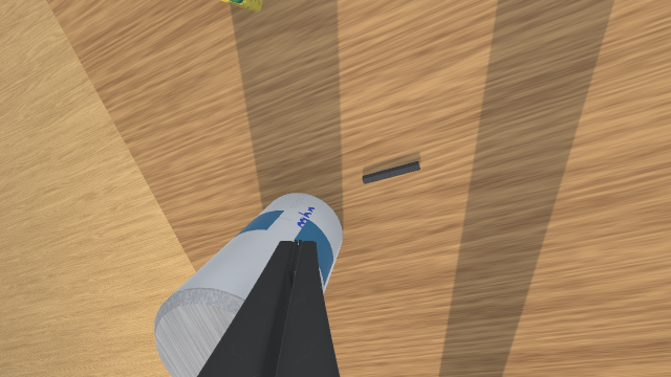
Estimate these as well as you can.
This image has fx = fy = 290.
Q1. does the can @ 234,278 fall within 50 mm of gripper tips
Yes or no?
A1. Yes.

Q2. Is the driver bit @ 391,172 inside 65 mm of the manipulator's finger tips? Yes or no?
A2. No.

Q3. Would a 230 mm advance of the TCP along its approach vector fall short of the spot at pixel 290,148? Yes or no?
A3. No.

